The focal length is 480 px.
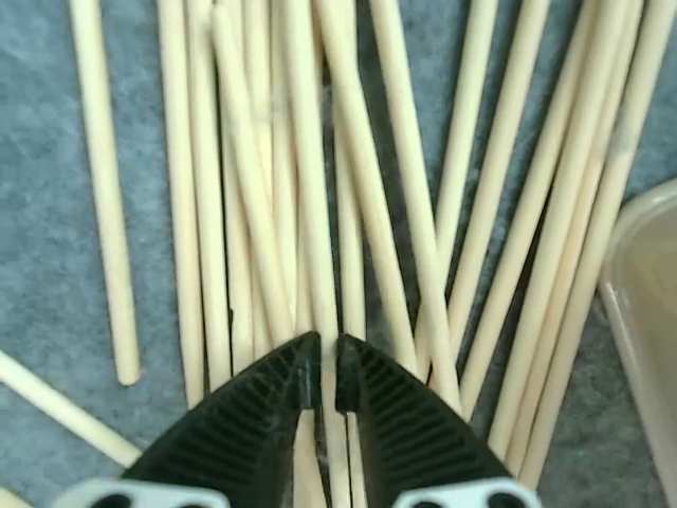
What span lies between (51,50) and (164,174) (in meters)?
0.035

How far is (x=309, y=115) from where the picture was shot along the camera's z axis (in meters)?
0.105

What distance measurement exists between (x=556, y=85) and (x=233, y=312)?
96 mm

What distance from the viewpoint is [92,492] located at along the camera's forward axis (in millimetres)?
70

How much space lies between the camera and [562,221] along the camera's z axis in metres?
0.115

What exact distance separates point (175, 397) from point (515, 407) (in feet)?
0.308

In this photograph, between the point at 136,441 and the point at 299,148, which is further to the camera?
the point at 136,441

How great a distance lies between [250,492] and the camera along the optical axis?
0.254 feet

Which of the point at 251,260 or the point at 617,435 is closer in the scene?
the point at 251,260

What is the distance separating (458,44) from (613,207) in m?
0.054

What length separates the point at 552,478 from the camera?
0.144m

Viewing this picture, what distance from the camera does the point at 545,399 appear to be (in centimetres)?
13.2

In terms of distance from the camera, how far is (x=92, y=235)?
0.386 ft

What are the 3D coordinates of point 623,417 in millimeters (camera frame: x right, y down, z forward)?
(79, 47, 139)

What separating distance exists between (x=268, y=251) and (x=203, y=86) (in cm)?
4.0

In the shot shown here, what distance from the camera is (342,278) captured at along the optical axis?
0.399 feet

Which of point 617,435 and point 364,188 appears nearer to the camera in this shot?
point 364,188

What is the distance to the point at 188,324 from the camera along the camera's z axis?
12.3cm

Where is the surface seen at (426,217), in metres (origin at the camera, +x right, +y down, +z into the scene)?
(0.018, -0.009, 0.113)

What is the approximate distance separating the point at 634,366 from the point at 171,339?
124mm

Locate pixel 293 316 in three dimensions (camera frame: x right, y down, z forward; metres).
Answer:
(-0.015, 0.016, 0.125)
